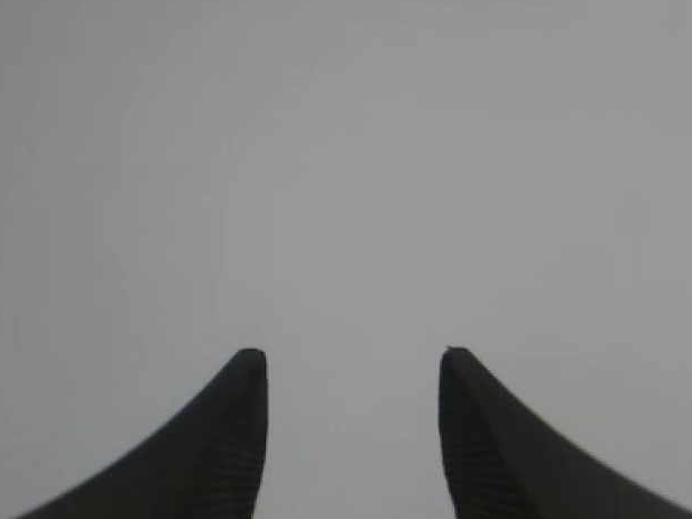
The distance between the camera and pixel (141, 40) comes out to 349 millimetres.
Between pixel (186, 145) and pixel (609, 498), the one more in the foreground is pixel (609, 498).
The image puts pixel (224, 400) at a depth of 95 millimetres.
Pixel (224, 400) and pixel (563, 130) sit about 320 millimetres from each other.
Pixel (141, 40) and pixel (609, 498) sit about 366 millimetres from each other.
